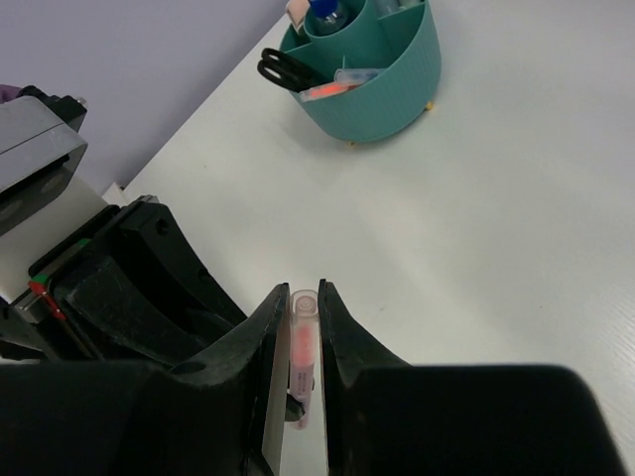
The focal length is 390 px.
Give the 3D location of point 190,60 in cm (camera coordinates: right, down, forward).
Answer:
(-18.5, -25.9, 56.0)

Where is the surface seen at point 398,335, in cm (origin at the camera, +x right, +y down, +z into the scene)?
(6.7, 8.1, 33.4)

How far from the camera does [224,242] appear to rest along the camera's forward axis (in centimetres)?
46.6

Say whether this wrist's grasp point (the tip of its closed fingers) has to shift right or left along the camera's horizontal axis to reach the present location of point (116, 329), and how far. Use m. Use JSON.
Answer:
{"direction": "left", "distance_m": 0.075}

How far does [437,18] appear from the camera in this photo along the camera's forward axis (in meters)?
0.431

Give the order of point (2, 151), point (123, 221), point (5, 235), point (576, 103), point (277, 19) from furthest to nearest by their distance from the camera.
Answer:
1. point (277, 19)
2. point (576, 103)
3. point (123, 221)
4. point (5, 235)
5. point (2, 151)

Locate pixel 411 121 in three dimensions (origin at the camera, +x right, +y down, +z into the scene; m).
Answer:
(0.089, -0.115, 0.378)

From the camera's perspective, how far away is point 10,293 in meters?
0.149

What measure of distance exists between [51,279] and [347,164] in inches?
12.52

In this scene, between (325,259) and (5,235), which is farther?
(325,259)

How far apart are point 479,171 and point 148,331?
0.993 feet

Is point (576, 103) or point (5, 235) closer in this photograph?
point (5, 235)

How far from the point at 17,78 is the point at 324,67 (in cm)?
38.4

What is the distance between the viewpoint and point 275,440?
0.304 feet

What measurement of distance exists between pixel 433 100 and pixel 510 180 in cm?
12.1

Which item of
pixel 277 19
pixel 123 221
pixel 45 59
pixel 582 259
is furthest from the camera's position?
pixel 277 19

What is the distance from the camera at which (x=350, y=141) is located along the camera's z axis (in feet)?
1.306

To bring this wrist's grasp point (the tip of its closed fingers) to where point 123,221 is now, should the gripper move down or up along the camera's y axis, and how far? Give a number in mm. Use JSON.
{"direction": "up", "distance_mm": 28}

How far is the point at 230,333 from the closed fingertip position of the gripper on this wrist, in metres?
0.055

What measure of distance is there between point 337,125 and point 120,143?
0.382 m

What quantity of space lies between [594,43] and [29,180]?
42.9 centimetres

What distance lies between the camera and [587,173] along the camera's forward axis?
309 millimetres

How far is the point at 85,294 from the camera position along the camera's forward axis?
0.147 m

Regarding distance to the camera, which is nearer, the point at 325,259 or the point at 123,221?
the point at 123,221

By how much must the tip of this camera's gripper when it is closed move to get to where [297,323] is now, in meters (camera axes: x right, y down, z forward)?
(-0.004, 0.013, 0.004)

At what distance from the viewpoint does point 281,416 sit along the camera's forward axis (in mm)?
104

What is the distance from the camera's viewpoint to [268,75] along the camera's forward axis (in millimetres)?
342
